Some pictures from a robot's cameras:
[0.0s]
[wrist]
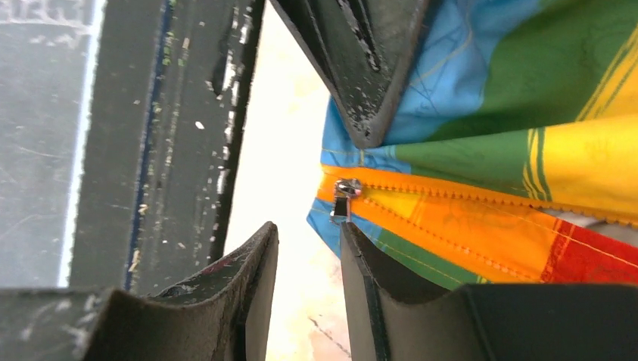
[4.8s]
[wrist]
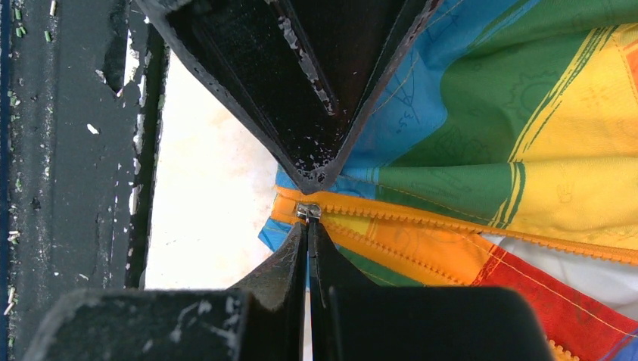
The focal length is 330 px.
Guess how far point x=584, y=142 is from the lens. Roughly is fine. 15 cm
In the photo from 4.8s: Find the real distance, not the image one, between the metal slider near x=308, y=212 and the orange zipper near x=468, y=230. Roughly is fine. 8 cm
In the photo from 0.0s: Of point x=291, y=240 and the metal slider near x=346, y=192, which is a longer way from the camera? point x=291, y=240
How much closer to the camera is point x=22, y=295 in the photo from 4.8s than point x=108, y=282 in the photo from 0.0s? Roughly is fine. 5 cm
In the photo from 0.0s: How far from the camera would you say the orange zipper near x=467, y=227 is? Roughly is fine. 14 cm
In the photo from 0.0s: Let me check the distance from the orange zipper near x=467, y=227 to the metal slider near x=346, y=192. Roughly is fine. 6 cm
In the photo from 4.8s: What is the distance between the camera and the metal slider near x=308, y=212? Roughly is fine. 15 cm
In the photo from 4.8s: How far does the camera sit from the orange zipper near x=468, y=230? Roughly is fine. 16 cm
